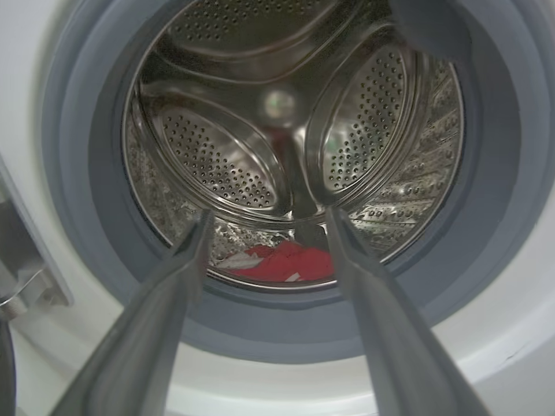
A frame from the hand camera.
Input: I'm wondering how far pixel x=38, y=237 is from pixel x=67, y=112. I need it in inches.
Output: 4.0
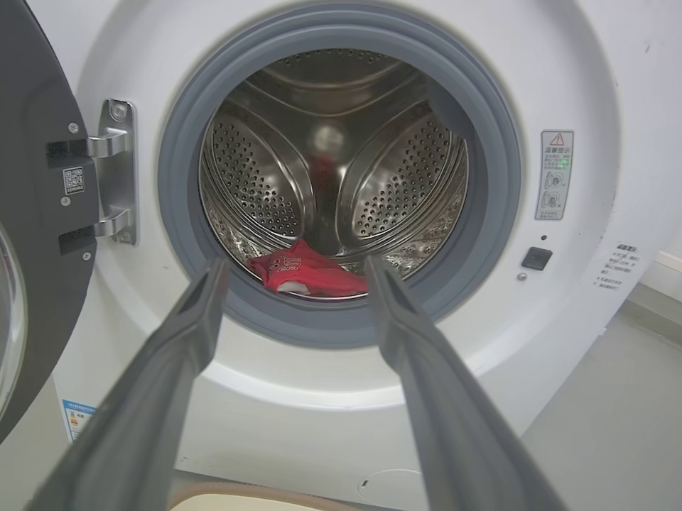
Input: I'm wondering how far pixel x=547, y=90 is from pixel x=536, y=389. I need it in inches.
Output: 12.7
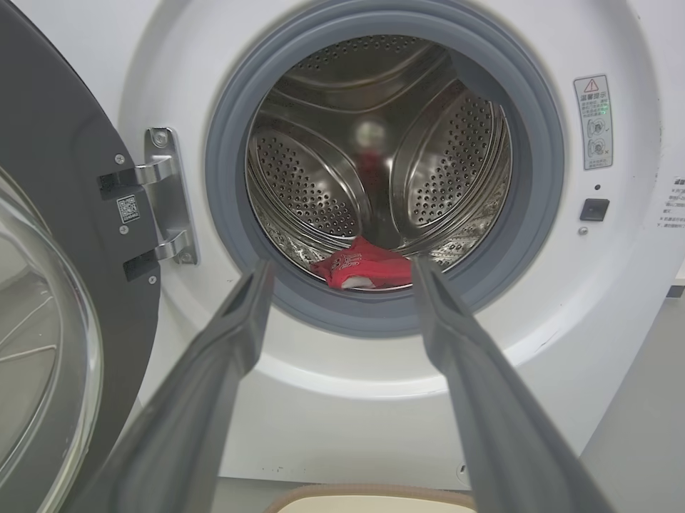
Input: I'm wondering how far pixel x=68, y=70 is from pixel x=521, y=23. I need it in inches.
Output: 13.1
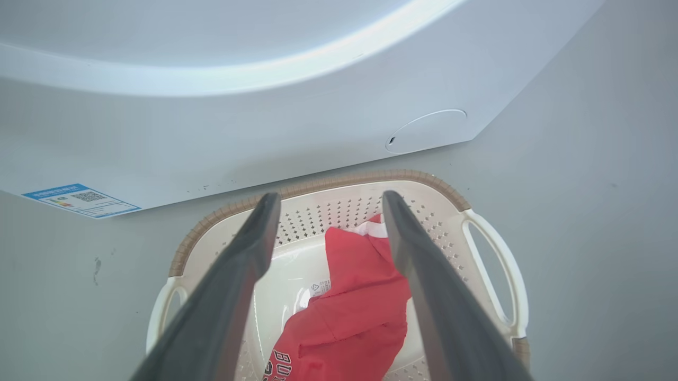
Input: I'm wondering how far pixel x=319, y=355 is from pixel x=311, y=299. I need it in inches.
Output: 3.0
